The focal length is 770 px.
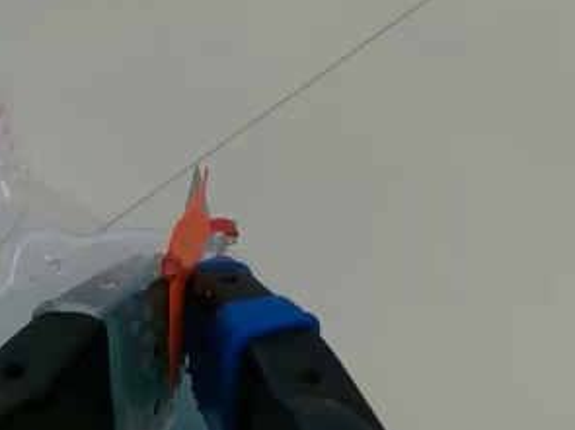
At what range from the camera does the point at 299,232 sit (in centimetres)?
32.4

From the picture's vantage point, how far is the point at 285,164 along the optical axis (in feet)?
1.13

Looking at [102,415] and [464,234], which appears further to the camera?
[464,234]

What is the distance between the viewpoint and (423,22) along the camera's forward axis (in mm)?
400

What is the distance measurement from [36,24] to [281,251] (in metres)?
0.18

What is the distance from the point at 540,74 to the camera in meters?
0.38

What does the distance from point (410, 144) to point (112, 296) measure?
26.0cm

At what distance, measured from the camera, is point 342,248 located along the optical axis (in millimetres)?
320

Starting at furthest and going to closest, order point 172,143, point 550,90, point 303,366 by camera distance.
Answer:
1. point 550,90
2. point 172,143
3. point 303,366

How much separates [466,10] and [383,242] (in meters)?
0.15

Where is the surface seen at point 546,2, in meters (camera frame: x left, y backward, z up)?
(-0.135, -0.411, 0.111)

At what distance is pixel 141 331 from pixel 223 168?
23.2cm

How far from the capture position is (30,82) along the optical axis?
0.37 m

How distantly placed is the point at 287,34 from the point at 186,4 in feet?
0.18

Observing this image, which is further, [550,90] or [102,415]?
[550,90]

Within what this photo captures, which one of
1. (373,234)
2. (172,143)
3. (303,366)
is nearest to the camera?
(303,366)

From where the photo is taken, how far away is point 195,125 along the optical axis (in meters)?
0.35

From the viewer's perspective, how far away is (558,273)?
317mm

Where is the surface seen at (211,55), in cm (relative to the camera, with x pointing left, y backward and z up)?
(3.8, -38.2, 7.8)

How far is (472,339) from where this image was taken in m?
0.30

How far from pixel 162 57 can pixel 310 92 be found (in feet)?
0.25

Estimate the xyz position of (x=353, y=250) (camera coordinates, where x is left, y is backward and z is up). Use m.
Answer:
(-0.027, -0.319, -0.015)
